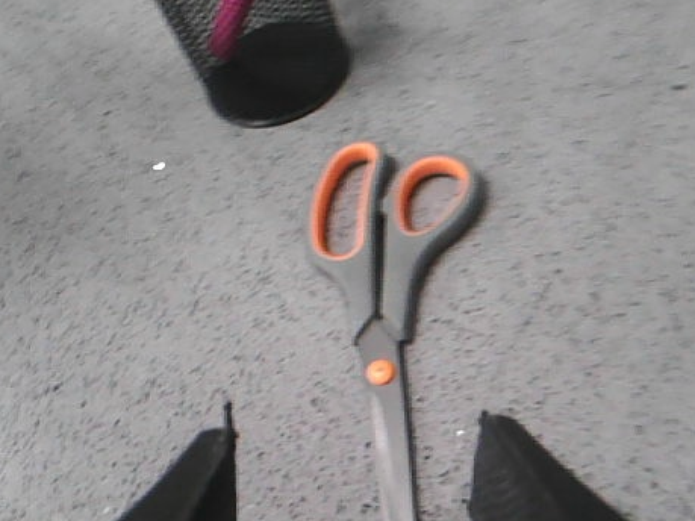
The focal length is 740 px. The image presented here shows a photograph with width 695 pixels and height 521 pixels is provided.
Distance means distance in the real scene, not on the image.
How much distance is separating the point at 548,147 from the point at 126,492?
0.756 ft

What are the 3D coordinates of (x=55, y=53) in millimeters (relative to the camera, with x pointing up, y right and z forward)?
(129, -183, 473)

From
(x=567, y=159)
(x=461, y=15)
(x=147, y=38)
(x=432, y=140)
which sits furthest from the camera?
(x=147, y=38)

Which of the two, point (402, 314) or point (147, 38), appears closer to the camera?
point (402, 314)

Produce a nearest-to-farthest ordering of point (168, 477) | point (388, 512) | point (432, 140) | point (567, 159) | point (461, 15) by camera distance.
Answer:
point (168, 477) < point (388, 512) < point (567, 159) < point (432, 140) < point (461, 15)

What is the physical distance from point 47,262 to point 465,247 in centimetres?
20.5

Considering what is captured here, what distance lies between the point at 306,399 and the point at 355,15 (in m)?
0.236

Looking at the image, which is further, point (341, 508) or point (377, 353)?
point (377, 353)

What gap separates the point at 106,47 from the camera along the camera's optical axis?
1.524ft

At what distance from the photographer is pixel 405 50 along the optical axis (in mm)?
398

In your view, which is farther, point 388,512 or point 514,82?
point 514,82

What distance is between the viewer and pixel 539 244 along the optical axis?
306 millimetres

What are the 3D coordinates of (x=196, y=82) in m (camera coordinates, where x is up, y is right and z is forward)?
(0.100, -0.086, 0.424)

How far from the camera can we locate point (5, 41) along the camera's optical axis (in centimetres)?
49.5

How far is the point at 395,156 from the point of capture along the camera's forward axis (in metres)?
0.354

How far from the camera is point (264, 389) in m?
0.298

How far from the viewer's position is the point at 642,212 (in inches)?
11.94

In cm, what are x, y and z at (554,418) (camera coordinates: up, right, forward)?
(-5.6, 7.4, 26.3)

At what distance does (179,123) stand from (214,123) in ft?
0.070

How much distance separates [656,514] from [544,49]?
231 mm

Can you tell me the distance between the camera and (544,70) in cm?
36.4

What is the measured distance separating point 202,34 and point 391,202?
0.129 metres

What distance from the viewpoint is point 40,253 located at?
0.374 meters
